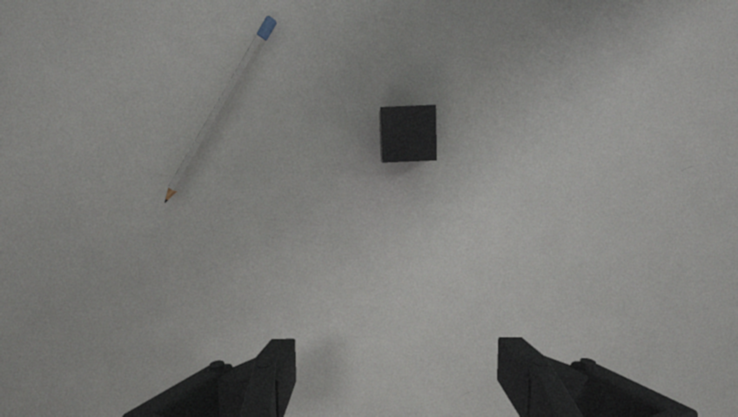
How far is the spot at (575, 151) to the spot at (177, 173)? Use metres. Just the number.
0.275
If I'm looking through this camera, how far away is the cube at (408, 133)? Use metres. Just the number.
0.232
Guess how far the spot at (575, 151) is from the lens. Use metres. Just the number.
0.266
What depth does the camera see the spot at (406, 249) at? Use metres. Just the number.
0.276
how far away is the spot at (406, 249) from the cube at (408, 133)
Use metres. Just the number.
0.088
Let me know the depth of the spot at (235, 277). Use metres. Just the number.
0.279
